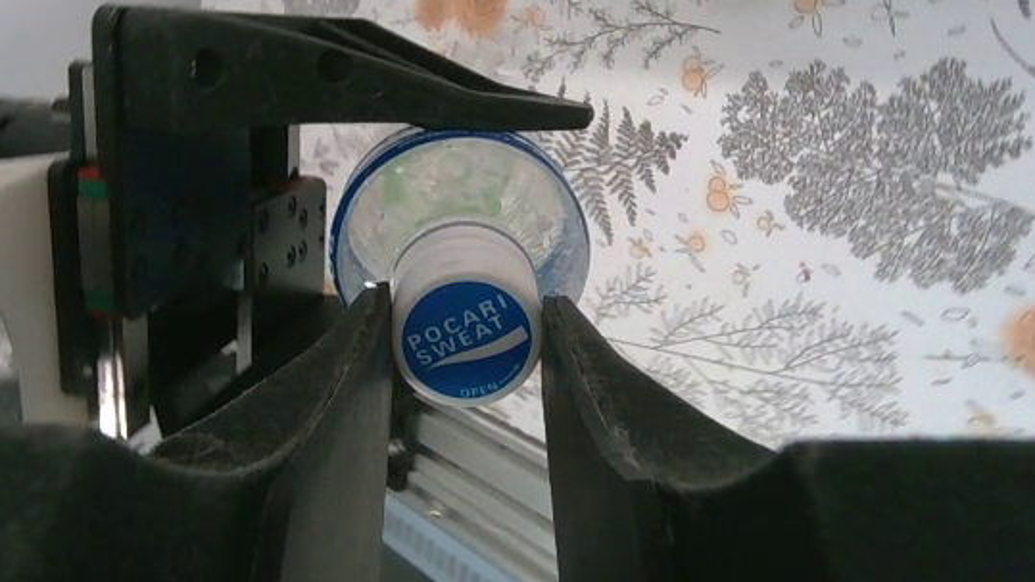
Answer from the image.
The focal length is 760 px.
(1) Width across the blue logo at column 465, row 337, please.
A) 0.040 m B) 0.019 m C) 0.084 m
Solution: B) 0.019 m
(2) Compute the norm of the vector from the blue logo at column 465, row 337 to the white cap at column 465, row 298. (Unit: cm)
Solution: 0.7 cm
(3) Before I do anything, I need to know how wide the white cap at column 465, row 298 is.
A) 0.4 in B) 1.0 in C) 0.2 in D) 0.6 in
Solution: B) 1.0 in
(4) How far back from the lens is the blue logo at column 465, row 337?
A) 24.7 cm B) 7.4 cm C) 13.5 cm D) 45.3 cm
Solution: C) 13.5 cm
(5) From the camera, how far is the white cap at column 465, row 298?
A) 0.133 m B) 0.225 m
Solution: A) 0.133 m
